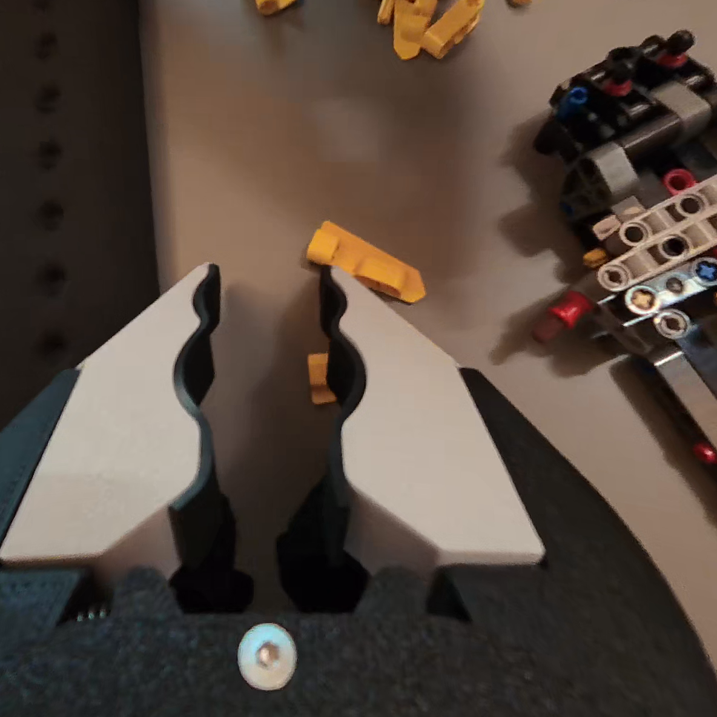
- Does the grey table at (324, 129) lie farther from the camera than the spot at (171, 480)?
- yep
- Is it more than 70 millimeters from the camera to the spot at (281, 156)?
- yep
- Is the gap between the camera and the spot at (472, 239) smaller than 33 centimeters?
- yep
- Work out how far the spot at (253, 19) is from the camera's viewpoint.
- approx. 17.1 centimeters
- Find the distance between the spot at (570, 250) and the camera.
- approx. 15.9 centimeters
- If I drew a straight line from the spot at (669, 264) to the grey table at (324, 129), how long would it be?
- approx. 10.8 centimeters
